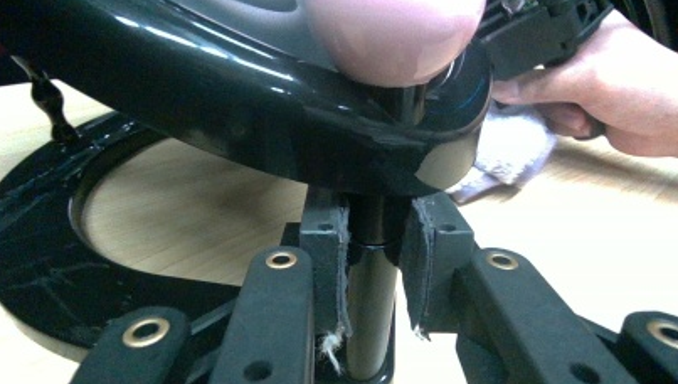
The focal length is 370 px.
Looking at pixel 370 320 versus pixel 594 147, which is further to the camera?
pixel 594 147

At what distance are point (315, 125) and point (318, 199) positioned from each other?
25 mm

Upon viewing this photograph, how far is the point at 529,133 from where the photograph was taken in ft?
0.801

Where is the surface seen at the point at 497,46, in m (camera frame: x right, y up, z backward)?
(0.094, 0.087, -0.217)

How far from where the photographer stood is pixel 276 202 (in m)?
0.230

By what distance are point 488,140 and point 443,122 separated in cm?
18.5

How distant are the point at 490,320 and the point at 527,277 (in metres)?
0.012

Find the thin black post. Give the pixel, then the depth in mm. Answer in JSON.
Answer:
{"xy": [370, 300], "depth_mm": 98}

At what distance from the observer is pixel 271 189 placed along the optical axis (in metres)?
0.241

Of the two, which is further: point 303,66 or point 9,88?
point 9,88

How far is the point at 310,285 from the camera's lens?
0.065m

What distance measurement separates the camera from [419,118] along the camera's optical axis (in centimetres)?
7.3

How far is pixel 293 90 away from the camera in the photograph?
6.5cm

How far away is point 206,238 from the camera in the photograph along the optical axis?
202mm

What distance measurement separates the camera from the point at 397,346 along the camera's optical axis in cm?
15.1

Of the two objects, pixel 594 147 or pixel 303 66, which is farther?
pixel 594 147

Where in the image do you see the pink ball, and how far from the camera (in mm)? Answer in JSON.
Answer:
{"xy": [392, 31], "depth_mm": 55}

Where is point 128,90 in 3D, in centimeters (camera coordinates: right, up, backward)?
(-3.8, 1.9, -6.6)

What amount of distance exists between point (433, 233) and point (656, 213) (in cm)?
24.1
